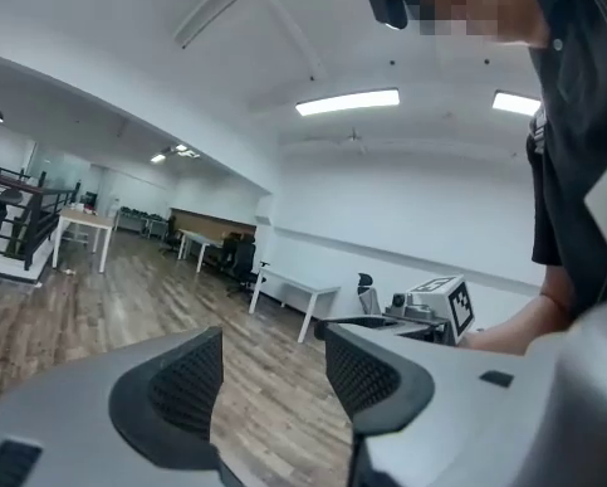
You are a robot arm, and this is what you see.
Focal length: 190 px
What's the range from the camera to point x=377, y=279, in meters? Tell me briefly. -> The camera is 2.91m from point x=377, y=279.
What depth does the camera see point x=167, y=112 at, in meters? Tell me briefly. -> 1.68m from the camera.
Depth reading at point x=114, y=100, in meters? Tell me briefly. -> About 1.10m from the camera.
How far off is point x=396, y=174 from point x=167, y=112, in meters? Tell me briefly. -> Approximately 3.43m.
Is it more than 2m from the camera to point x=153, y=188? -> yes
Checking: how far is point x=396, y=174 from my camera right now, in meters? Tell me briefly. -> Close to 2.86m.
What's the depth to point x=259, y=62, in meters? Tell me briefly. -> Roughly 1.86m.
